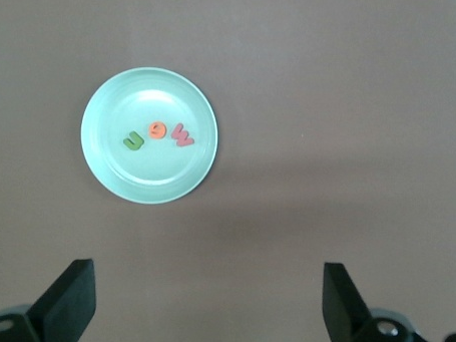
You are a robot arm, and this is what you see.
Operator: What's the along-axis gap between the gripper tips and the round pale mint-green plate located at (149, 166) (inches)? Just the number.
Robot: 16.5
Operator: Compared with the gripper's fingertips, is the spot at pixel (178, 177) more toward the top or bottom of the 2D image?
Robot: top
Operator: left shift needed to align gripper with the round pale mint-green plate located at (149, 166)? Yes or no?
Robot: yes
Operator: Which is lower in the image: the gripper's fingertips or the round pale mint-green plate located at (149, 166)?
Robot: the gripper's fingertips
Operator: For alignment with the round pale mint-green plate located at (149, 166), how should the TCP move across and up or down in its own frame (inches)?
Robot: left: 4.7, down: 1.8
